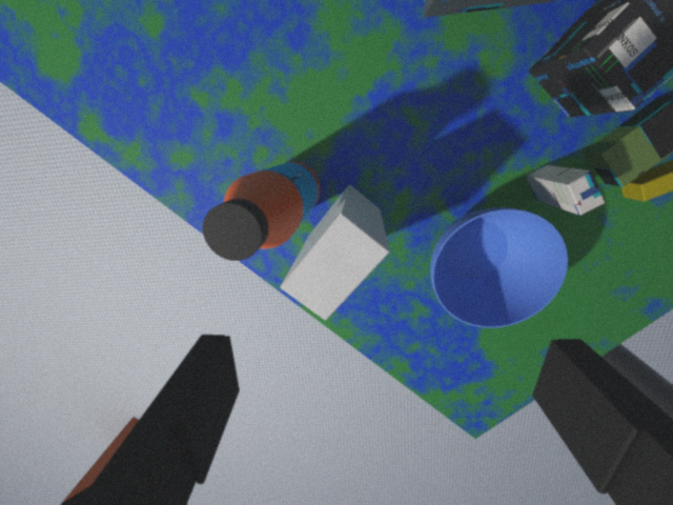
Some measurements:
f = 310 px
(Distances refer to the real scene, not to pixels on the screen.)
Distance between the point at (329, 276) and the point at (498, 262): 19.9 centimeters
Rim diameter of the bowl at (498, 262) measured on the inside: 10.2 centimeters
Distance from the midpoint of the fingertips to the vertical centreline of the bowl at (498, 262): 10.9 centimeters
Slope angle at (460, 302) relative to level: 70 deg
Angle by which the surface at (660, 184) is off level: 1 deg
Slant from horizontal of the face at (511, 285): 62 deg
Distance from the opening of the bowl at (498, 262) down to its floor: 5.3 centimeters
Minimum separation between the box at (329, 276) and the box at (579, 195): 13.2 centimeters
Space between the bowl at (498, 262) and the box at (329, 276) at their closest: 5.1 centimeters
